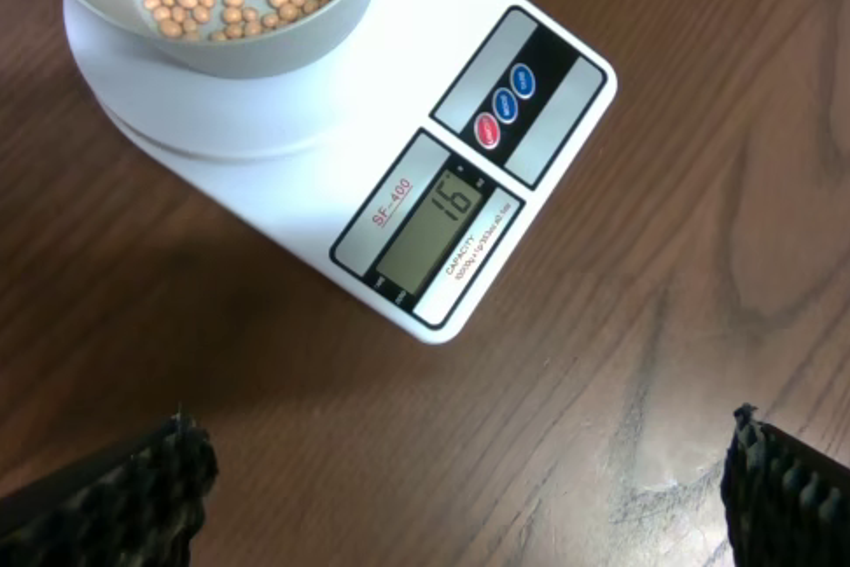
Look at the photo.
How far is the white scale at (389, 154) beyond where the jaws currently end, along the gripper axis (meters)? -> 0.161
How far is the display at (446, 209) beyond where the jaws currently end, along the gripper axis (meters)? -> 0.153
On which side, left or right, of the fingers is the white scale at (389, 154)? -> left
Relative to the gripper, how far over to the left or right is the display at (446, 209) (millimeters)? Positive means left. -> 11
